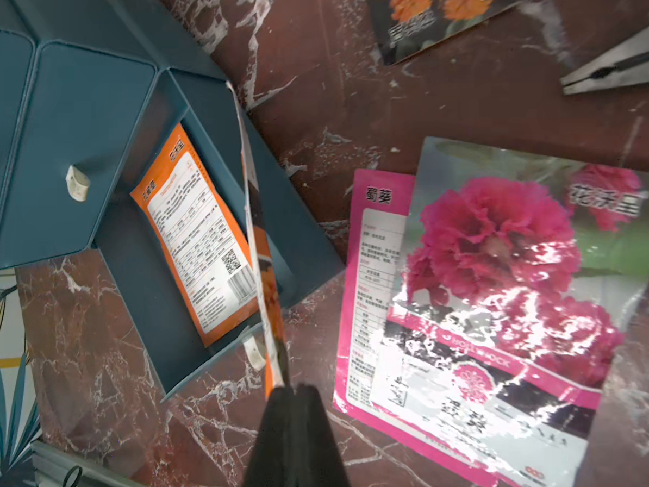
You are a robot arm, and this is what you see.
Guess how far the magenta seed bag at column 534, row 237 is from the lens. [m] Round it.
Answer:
~0.20 m
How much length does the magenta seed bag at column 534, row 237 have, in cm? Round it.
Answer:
~18 cm
